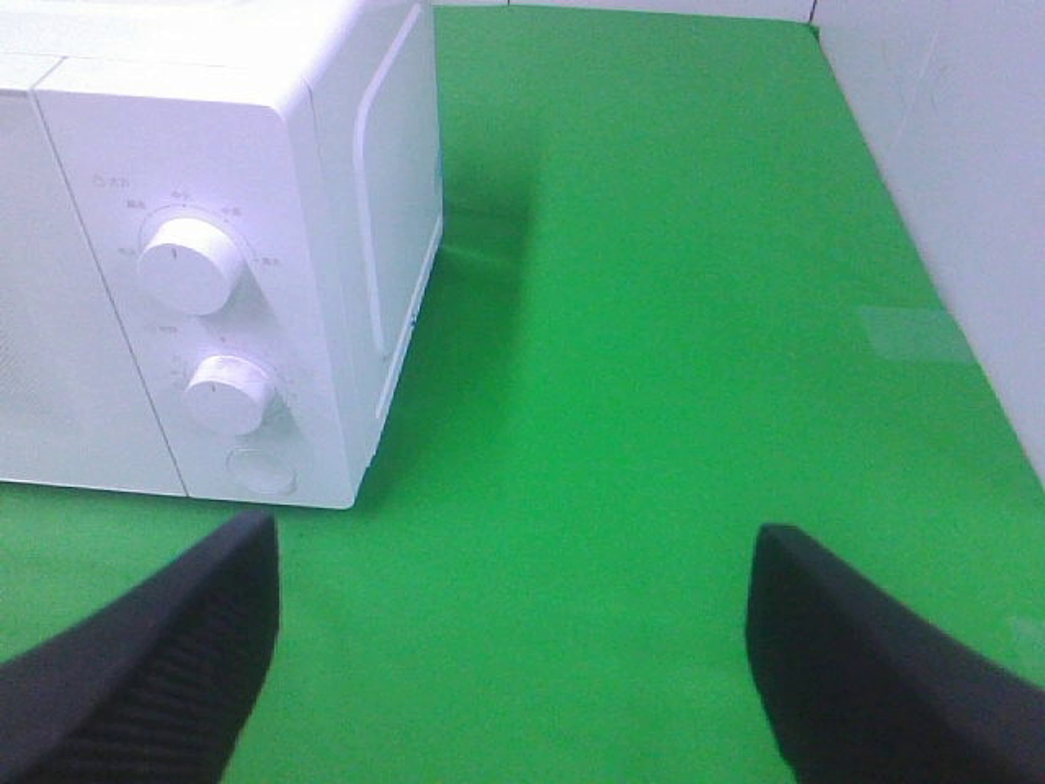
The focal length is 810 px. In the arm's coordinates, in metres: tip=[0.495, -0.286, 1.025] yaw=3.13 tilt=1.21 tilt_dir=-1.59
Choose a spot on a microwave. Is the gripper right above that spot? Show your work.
Microwave: at (222, 172)
Going straight down, the gripper lands: below the picture
Gap right in the picture ≈ -0.107 m
Gap up in the picture ≈ 0.207 m
Picture right, in the arm's axes = (cos(yaw), sin(yaw)) = (cos(3.13), sin(3.13)) = (-1.000, 0.012)
Picture up, in the arm's axes = (-sin(yaw), cos(yaw)) = (-0.012, -1.000)
Move = gap right × picture right + gap up × picture up = -0.107 × (-1.000, 0.012) + 0.207 × (-0.012, -1.000) = (0.105, -0.208) m
Goal = tip + move = (0.495, -0.286) + (0.105, -0.208) = (0.600, -0.494) m
Distance to move = √(0.105² + (-0.208)²) = 0.233 m
Lined up (within 0.02 m)? 0.233 ≥ 0.02, so no
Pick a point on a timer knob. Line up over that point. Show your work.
Timer knob: at (190, 265)
Going straight down, the gripper lands: below the picture
Gap right in the picture ≈ -0.122 m
Gap up in the picture ≈ 0.193 m
Picture right, in the arm's axes = (cos(yaw), sin(yaw)) = (cos(3.13), sin(3.13)) = (-1.000, 0.012)
Picture up, in the arm's axes = (-sin(yaw), cos(yaw)) = (-0.012, -1.000)
Move = gap right × picture right + gap up × picture up = -0.122 × (-1.000, 0.012) + 0.193 × (-0.012, -1.000) = (0.120, -0.194) m
Goal = tip + move = (0.495, -0.286) + (0.120, -0.194) = (0.615, -0.480) m
Distance to move = √(0.120² + (-0.194)²) = 0.228 m
Lined up before moving (within 0.02 m)? 0.228 ≥ 0.02, so no
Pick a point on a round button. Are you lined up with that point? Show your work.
Round button: at (231, 392)
Going straight down, the gripper lands: below the picture
Gap right in the picture ≈ -0.119 m
Gap up in the picture ≈ 0.193 m
Picture right, in the arm's axes = (cos(yaw), sin(yaw)) = (cos(3.13), sin(3.13)) = (-1.000, 0.012)
Picture up, in the arm's axes = (-sin(yaw), cos(yaw)) = (-0.012, -1.000)
Move = gap right × picture right + gap up × picture up = -0.119 × (-1.000, 0.012) + 0.193 × (-0.012, -1.000) = (0.117, -0.194) m
Goal = tip + move = (0.495, -0.286) + (0.117, -0.194) = (0.612, -0.480) m
Distance to move = √(0.117² + (-0.194)²) = 0.227 m
Lined up (within 0.02 m)? 0.227 ≥ 0.02, so no
